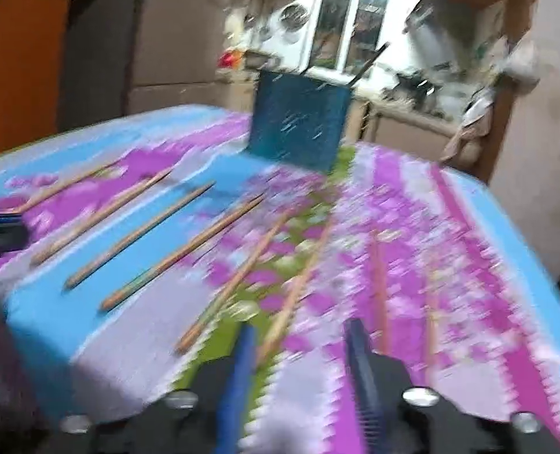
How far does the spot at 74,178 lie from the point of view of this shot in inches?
14.8 inches or so.
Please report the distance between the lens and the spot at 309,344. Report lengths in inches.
It's roughly 8.4 inches from the lens.
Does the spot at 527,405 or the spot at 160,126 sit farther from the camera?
I'd go with the spot at 160,126.
